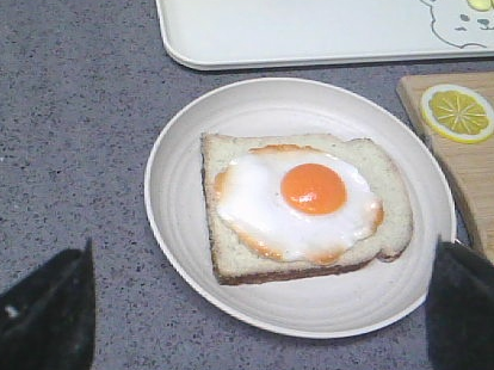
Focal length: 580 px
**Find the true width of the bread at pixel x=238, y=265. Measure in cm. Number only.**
13.4

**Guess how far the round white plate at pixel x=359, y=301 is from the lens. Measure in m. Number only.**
0.350

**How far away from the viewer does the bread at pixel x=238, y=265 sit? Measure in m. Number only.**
0.340

